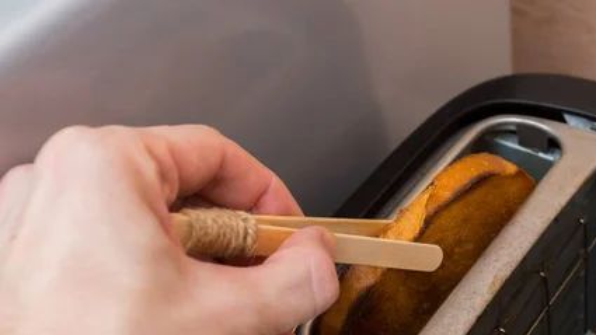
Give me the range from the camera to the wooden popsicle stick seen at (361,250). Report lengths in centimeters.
about 50.0 cm
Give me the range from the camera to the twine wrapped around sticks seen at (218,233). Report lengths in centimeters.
about 46.5 cm
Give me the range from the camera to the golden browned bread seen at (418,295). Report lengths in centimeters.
about 55.5 cm
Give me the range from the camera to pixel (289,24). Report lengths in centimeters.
about 55.4 cm
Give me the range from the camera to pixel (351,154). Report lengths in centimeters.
about 62.1 cm
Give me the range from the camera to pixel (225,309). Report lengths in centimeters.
about 44.6 cm
